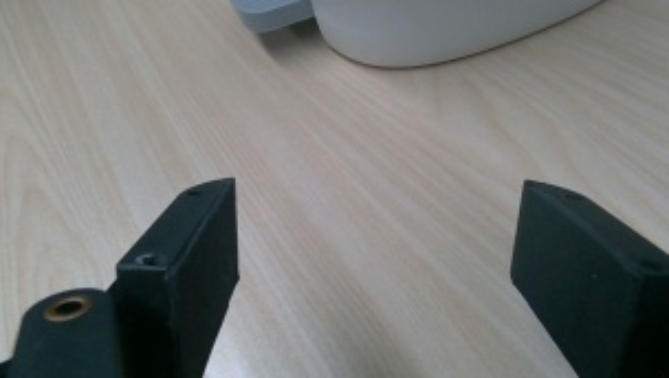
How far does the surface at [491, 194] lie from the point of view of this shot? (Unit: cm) The estimated depth of the surface at [491, 194] from the camera is 17.5 cm.
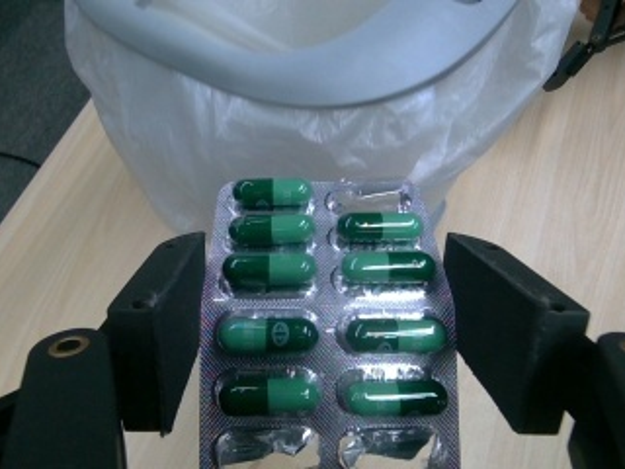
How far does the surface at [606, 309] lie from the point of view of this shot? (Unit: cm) The estimated depth of the surface at [606, 309] from the camera is 35.8 cm.
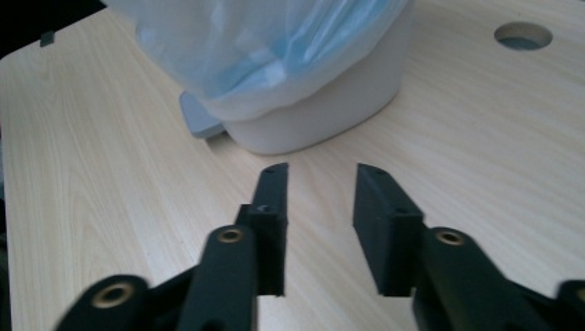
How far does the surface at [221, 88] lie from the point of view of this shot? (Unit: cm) The estimated depth of the surface at [221, 88] from the camera is 19.2 cm.
